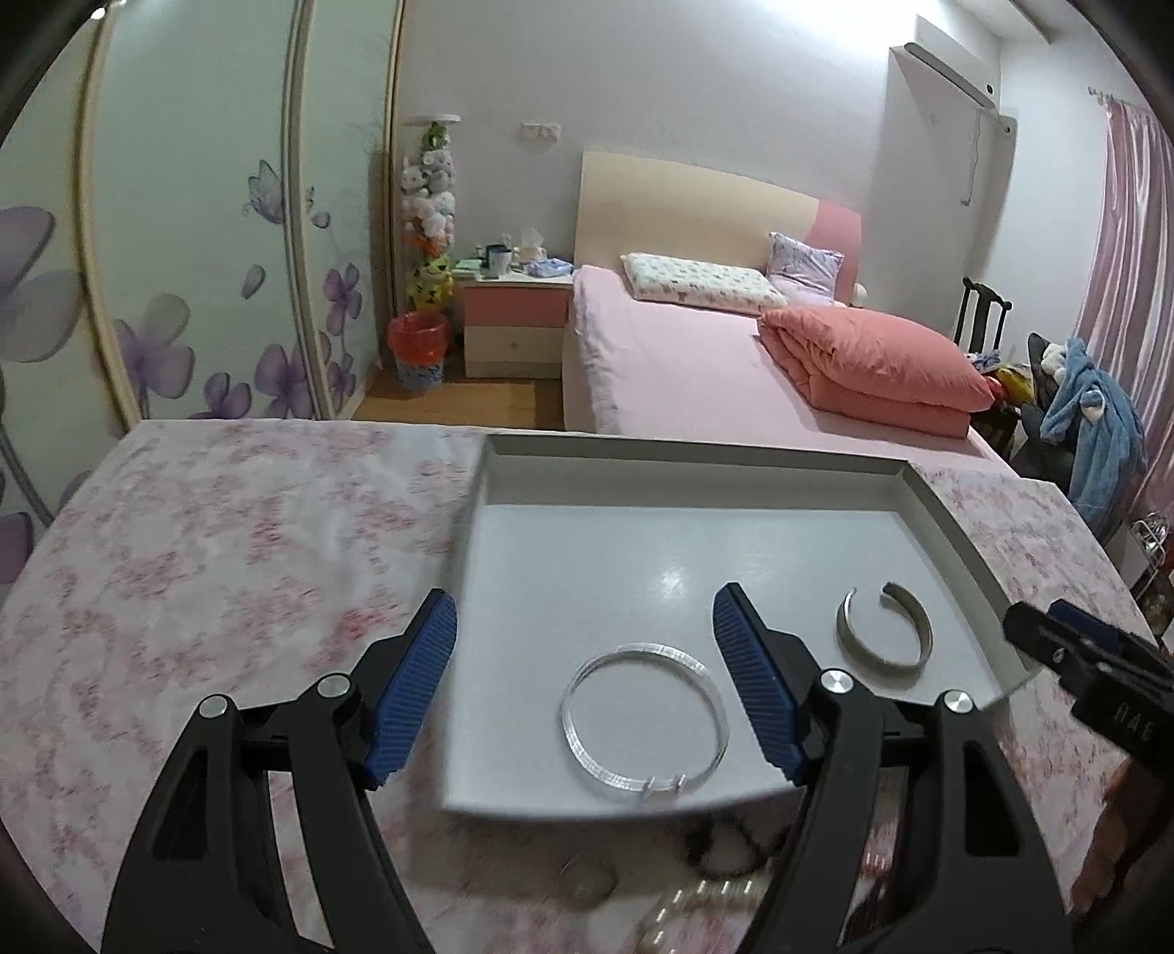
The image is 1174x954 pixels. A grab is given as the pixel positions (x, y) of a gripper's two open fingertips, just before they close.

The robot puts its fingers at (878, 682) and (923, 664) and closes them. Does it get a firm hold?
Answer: No

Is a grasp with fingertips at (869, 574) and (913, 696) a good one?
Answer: Yes

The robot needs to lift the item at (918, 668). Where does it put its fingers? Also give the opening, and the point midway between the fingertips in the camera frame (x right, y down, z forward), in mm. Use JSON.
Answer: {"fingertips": [[837, 582], [933, 681]], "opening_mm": 90, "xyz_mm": [174, 90, 209]}

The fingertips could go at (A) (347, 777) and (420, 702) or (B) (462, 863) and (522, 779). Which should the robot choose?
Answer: B

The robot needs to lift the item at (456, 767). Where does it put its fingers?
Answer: [[506, 862], [563, 784]]

